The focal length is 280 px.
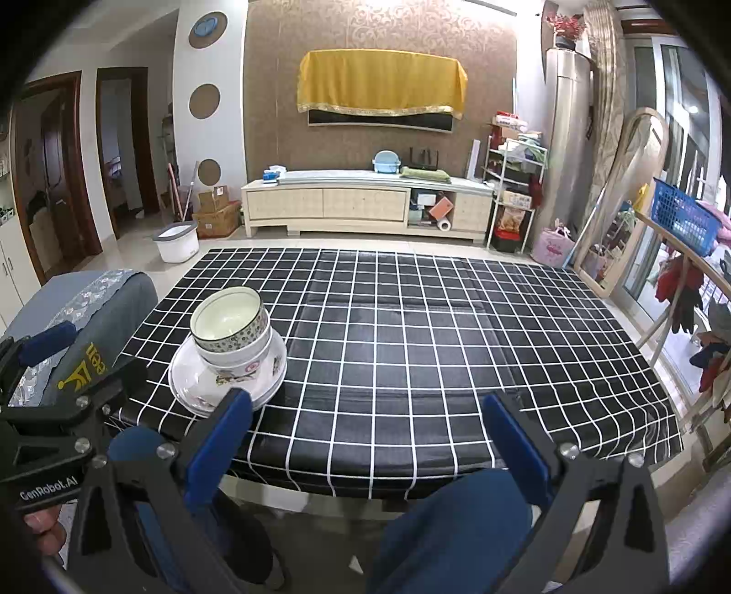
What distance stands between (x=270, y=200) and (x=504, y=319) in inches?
71.54

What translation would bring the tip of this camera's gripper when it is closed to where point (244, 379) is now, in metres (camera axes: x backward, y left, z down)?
(-0.210, 0.163, 0.055)

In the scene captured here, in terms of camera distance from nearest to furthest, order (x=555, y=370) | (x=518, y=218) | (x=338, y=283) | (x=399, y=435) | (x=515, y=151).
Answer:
(x=399, y=435)
(x=555, y=370)
(x=338, y=283)
(x=515, y=151)
(x=518, y=218)

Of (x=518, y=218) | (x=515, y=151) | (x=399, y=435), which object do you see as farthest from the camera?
(x=518, y=218)

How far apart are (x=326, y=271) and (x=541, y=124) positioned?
2213mm

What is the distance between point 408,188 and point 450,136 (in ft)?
2.11

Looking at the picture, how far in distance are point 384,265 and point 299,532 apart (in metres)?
0.77

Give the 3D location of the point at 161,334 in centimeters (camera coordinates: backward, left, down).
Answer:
(-49.1, 44.8, 5.3)

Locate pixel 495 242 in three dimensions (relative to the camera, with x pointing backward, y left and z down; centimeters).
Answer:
(-197.2, -100.8, -52.7)

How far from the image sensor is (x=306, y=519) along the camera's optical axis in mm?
580

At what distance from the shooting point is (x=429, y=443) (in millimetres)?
360

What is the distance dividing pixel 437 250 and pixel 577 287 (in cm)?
118.7

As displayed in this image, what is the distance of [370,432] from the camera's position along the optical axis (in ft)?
1.23

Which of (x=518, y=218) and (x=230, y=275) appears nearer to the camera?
(x=230, y=275)

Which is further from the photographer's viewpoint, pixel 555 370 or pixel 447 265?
pixel 447 265

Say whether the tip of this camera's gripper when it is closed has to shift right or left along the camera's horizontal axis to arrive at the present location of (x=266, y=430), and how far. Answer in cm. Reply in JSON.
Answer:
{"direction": "left", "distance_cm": 14.7}

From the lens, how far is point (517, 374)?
0.46 metres

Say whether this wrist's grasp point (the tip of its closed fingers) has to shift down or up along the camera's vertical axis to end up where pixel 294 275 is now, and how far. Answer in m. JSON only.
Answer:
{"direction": "up", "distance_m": 0.125}

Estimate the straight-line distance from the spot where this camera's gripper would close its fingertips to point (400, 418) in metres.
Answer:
0.30

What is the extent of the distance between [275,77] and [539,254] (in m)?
2.50

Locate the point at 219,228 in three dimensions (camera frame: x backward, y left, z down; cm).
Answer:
(-196.4, 118.0, -65.9)

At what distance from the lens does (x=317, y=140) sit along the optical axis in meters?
1.89

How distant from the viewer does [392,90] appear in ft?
5.18

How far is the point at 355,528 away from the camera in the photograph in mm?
570

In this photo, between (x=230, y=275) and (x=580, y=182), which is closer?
(x=230, y=275)

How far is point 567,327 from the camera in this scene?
1.869 ft

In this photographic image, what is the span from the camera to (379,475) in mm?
325
